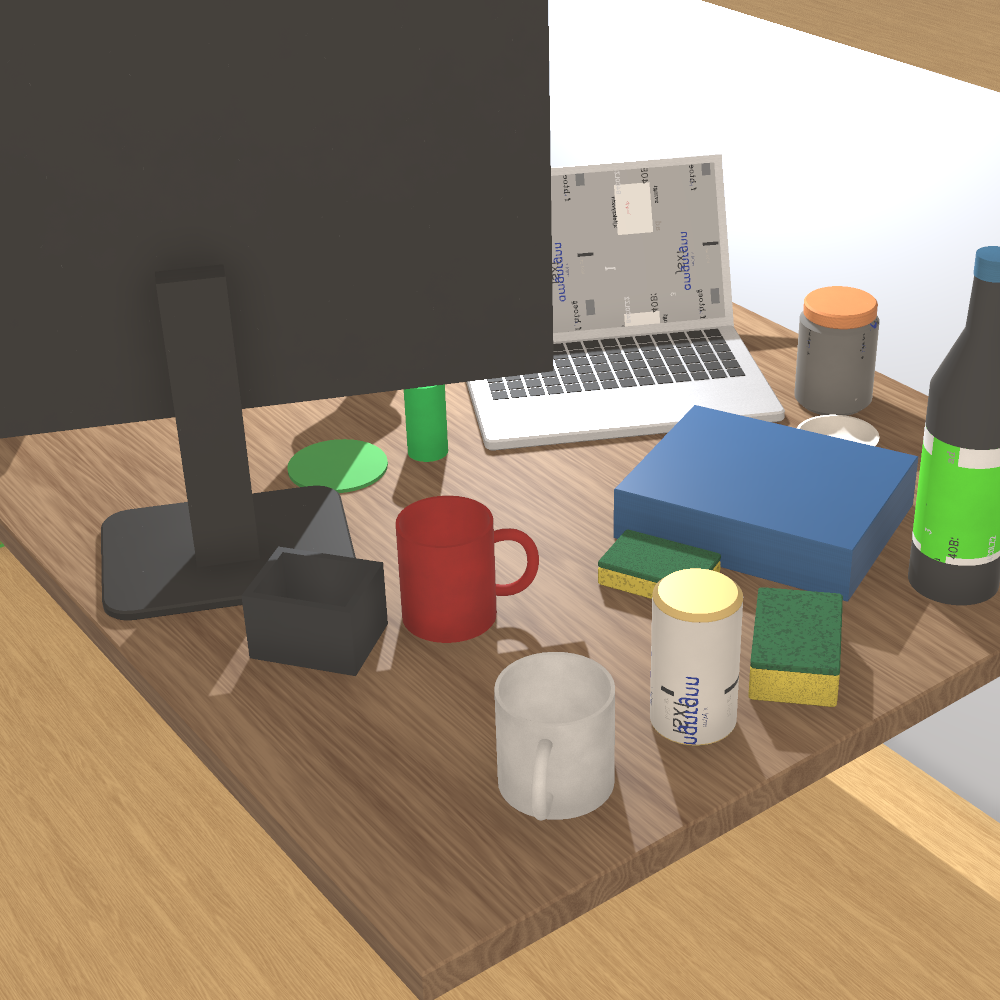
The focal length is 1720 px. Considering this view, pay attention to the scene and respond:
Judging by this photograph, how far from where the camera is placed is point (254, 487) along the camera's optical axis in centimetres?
163.8

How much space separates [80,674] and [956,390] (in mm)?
1527

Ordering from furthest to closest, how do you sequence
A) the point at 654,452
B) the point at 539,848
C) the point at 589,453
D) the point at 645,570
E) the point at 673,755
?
the point at 589,453 → the point at 654,452 → the point at 645,570 → the point at 673,755 → the point at 539,848

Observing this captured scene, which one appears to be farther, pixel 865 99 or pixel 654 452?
pixel 865 99

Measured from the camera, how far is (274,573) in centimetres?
141.6

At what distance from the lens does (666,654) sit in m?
1.26

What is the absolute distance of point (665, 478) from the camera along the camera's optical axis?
1.53m

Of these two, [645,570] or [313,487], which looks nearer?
[645,570]

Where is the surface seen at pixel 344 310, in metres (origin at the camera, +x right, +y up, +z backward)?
(-0.130, 0.158, -1.438)

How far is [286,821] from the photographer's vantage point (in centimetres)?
123.9

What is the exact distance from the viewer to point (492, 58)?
1353 millimetres

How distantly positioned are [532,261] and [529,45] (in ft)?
0.60

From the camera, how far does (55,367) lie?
141.1cm

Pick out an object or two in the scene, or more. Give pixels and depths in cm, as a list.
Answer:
- bin (315, 623): 136.6 cm
- sponge (649, 562): 146.5 cm

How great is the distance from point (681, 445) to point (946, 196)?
53.6 centimetres

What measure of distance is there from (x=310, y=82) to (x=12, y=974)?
1176mm

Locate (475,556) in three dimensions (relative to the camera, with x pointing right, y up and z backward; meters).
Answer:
(-0.020, -0.045, -1.383)

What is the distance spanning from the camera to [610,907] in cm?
206.3
